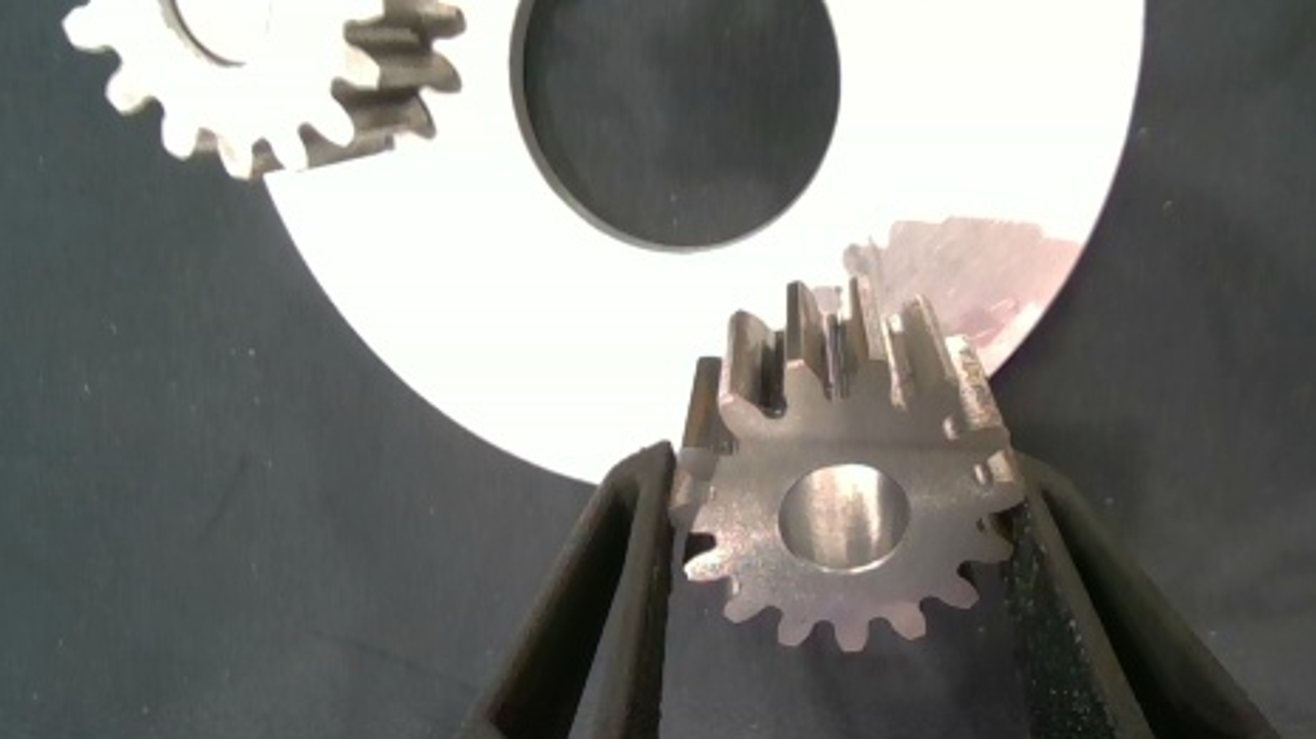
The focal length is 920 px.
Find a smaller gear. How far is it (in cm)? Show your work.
Location: (839, 505)
Edges: (687, 436), (1021, 500)
Apparent size = √((1021 − 687)² + (500 − 436)²) = 340 px
True size ≈ 3.9 cm
Distance from the camera = focal length × true size ÷ apparent size = 920 × 3.9 ÷ 340 = 10.6 cm
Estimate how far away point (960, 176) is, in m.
0.143
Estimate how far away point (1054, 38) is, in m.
0.135
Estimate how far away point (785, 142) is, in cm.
14.7
